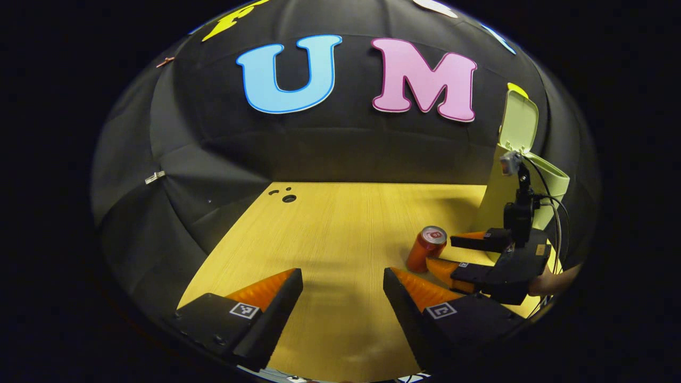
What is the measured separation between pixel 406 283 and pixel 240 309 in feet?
0.415

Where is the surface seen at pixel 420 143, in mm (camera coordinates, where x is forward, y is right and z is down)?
(498, 265, -201)

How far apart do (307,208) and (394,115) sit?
1.414 feet

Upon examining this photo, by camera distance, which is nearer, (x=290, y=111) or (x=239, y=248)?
(x=239, y=248)

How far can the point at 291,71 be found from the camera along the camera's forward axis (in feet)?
1.147

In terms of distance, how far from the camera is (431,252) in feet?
0.888

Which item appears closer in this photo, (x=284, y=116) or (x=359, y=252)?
(x=359, y=252)

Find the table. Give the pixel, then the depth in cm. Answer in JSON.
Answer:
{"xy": [329, 224], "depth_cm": 46.9}

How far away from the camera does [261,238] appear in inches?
16.40

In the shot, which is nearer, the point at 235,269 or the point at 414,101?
the point at 235,269

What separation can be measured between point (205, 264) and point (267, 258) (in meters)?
0.195

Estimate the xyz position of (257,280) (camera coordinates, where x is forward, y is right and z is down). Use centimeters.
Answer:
(29.8, -18.2, 20.9)

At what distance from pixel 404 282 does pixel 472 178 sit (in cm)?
67.8

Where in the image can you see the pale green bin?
[500,197]

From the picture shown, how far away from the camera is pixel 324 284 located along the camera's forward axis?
30.3cm

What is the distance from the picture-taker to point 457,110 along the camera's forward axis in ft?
1.269

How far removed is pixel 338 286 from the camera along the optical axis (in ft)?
0.981

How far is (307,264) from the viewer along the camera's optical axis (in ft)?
1.149

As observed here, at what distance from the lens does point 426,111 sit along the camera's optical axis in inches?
16.46
